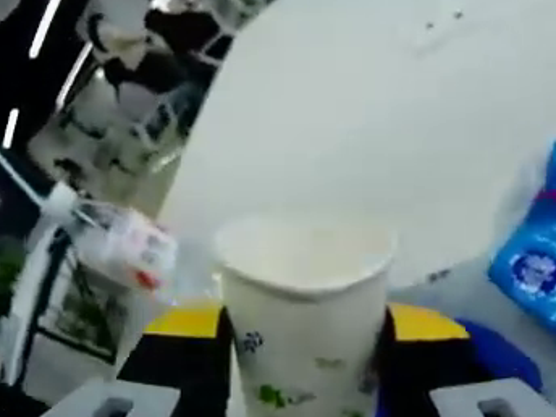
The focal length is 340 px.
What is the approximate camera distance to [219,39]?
232.2 centimetres

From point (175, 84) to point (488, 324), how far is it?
3.000 meters

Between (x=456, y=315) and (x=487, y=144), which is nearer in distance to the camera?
(x=456, y=315)

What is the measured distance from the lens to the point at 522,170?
0.540 feet

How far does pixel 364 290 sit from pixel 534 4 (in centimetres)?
29.9

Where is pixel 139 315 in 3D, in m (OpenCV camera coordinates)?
(-0.188, 0.151, 0.425)

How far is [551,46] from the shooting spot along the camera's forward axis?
0.171 metres

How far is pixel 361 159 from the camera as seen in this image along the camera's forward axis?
27.8 centimetres

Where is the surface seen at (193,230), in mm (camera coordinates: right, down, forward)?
(-110, 30, 436)

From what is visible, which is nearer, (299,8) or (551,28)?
(551,28)

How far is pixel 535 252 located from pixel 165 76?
304.4 centimetres

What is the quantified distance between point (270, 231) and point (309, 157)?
0.781ft

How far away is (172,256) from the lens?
0.896 feet

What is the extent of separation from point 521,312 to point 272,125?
361 mm

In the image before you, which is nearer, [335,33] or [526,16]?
[526,16]

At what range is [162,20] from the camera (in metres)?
2.269

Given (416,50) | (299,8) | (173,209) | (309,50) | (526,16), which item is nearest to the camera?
(526,16)

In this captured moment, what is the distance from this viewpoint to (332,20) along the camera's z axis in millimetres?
475

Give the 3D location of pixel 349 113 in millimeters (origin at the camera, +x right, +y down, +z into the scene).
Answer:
(70, -91, 318)

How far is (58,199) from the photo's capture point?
23.0 cm

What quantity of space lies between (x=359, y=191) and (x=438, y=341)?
0.187 meters

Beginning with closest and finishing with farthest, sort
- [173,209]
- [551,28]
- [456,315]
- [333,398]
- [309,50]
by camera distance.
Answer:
[333,398], [456,315], [551,28], [309,50], [173,209]

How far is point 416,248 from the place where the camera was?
0.200 m
